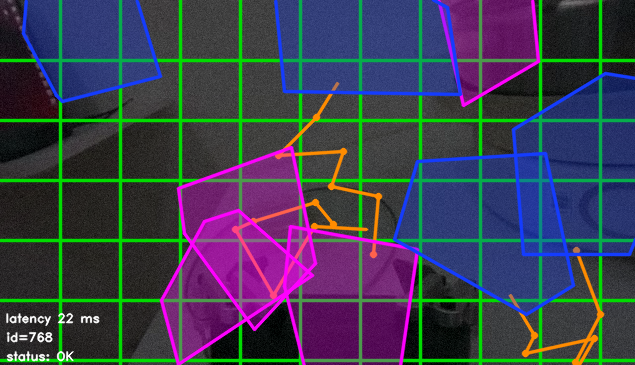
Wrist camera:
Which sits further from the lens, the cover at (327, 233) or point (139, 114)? point (139, 114)
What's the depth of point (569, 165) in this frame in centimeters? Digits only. 25.5
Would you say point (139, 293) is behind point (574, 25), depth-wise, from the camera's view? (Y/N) Y
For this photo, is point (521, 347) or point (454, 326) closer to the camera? point (454, 326)
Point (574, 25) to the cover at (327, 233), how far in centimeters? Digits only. 31.3
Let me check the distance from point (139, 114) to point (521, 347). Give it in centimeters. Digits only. 60.3
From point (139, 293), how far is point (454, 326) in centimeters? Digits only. 95.3
